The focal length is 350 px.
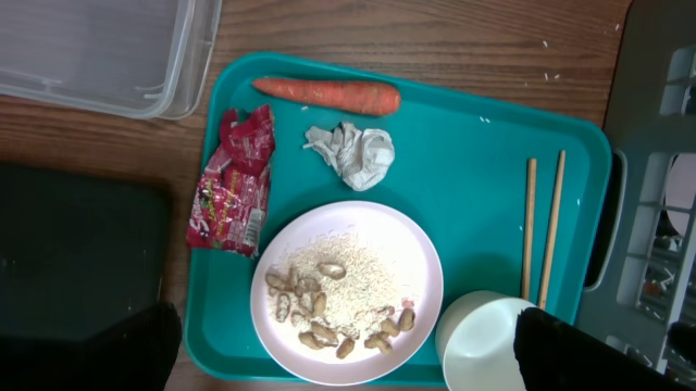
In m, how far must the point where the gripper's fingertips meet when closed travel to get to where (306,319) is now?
0.263

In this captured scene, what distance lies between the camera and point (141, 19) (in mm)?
291

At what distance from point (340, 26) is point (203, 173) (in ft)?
0.589

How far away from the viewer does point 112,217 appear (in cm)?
29.9

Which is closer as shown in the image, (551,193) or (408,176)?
(408,176)

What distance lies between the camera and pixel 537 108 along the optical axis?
0.369m

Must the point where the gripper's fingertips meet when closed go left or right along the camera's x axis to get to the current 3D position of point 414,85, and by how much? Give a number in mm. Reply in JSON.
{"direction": "right", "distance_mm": 62}

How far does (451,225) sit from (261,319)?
21.1cm

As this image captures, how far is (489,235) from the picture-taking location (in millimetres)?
377

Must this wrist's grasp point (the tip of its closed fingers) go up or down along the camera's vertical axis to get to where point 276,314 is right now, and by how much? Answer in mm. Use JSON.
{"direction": "down", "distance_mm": 80}

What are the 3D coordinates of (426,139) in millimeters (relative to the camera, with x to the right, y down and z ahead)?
(77, -56, 349)

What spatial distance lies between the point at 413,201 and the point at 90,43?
0.314 metres

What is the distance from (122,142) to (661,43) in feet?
1.679

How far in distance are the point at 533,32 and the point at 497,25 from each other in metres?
0.041

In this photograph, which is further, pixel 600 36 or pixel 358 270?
pixel 600 36

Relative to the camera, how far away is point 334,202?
32.0cm

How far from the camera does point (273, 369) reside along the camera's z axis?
1.124 feet

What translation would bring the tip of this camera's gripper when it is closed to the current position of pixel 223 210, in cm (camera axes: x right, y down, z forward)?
(-10.6, -2.2, 20.6)

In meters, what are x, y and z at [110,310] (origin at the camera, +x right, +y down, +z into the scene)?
(-0.210, 0.100, 0.308)

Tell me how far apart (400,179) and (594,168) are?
22.2cm

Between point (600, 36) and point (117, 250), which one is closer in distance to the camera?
point (117, 250)

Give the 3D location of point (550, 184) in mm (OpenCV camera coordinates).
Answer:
(220, -13, 383)

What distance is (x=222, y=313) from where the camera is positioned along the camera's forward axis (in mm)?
336

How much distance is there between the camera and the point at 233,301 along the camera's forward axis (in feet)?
1.103

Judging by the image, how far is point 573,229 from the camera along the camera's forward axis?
0.396m
